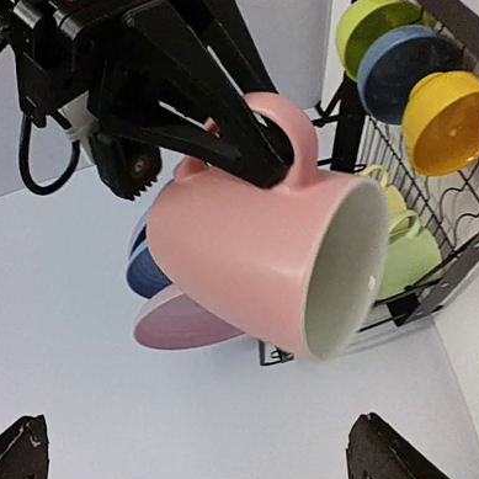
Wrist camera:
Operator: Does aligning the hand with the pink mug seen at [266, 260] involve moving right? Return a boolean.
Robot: True
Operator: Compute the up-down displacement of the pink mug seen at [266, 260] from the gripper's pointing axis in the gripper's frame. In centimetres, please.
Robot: Up by 1.2 cm
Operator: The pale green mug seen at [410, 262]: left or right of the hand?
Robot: Right
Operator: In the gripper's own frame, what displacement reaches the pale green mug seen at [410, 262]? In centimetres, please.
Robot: Right by 25.2 cm, down by 14.7 cm and forward by 33.8 cm
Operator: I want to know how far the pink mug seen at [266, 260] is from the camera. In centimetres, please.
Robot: 15.2 cm
